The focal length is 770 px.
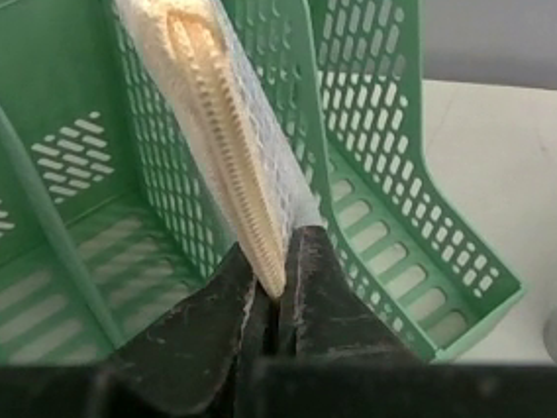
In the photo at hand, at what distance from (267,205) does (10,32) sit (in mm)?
338

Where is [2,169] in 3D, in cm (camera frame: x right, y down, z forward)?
(-17.2, -2.5, 49.1)

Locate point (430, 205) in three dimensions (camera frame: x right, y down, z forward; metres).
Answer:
(0.115, -0.003, 0.577)

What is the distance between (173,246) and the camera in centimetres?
61.0

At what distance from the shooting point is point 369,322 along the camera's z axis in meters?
0.095

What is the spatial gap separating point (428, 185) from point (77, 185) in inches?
10.09

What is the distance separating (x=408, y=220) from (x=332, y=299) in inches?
20.62

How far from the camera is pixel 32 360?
0.568 m

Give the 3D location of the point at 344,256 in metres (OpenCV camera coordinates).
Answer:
(0.047, 0.033, 0.554)

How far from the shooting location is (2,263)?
1.924 feet

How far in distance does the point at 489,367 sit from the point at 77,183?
0.553 meters

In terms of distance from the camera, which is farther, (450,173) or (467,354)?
(450,173)

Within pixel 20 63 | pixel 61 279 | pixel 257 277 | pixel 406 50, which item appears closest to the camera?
pixel 257 277

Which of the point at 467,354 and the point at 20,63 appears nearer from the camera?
the point at 20,63

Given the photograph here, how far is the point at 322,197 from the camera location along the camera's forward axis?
521 millimetres

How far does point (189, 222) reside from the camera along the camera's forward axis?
54.3 cm

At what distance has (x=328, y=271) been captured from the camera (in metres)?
0.115

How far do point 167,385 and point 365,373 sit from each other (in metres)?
0.044

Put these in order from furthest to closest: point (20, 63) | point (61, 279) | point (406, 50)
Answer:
point (61, 279) → point (406, 50) → point (20, 63)

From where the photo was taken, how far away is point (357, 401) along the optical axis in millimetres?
34

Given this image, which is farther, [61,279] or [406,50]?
[61,279]

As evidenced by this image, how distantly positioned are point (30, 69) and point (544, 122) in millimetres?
465

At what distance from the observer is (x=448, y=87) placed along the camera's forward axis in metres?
0.709
